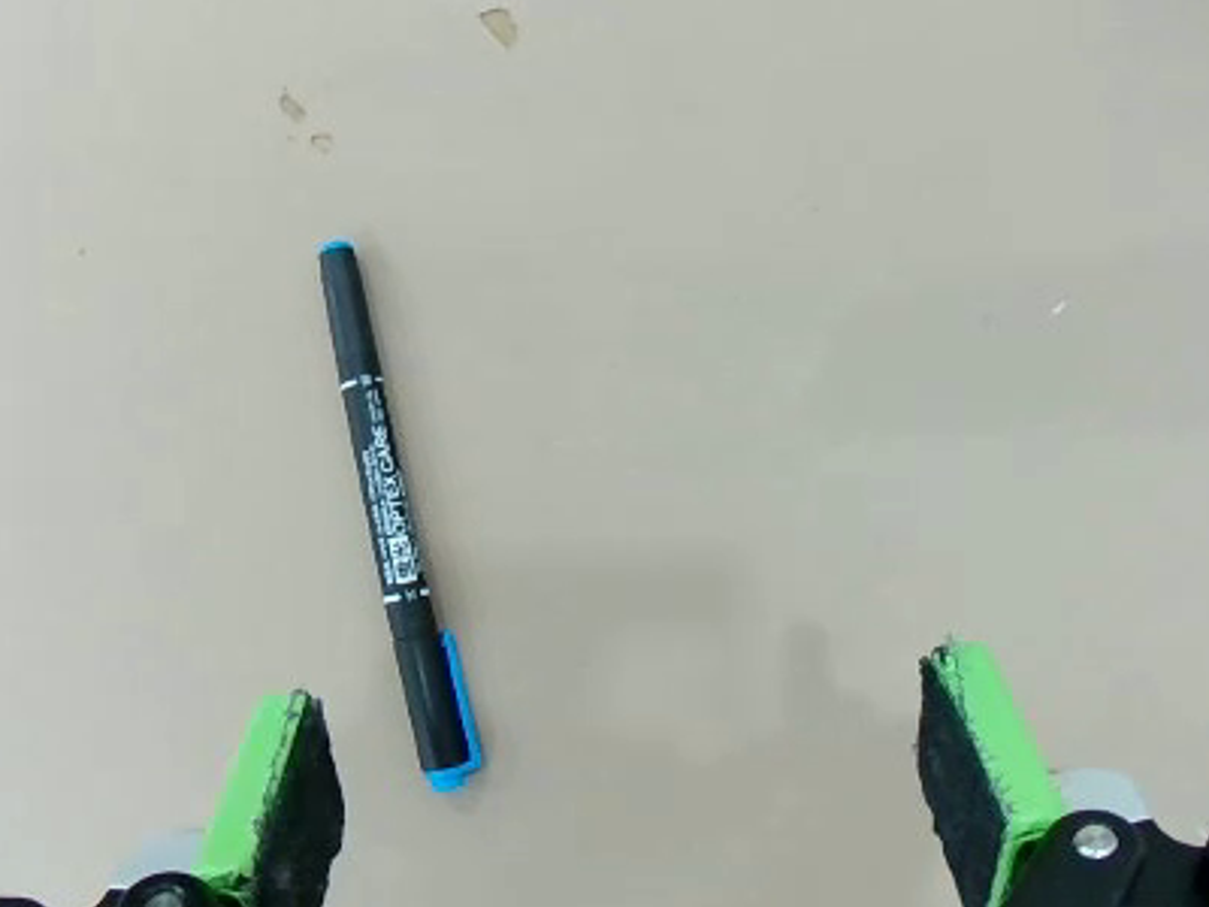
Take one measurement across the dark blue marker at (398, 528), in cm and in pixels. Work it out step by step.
True size ≈ 13.2 cm
Edges: (332, 242), (458, 787)
Apparent size = √((458 − 332)² + (787 − 242)²) = 559 px
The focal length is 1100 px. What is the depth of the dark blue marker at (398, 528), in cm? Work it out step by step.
Depth = focal length × true size / apparent size = 1100 × 13.2 / 559 = 26.0 cm
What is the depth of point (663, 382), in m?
0.251
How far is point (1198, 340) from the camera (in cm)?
23.0
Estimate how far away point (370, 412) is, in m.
0.252
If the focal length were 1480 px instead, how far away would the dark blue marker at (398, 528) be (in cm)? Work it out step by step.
Depth = focal length × true size / apparent size = 1480 × 13.2 / 559 = 34.9 cm
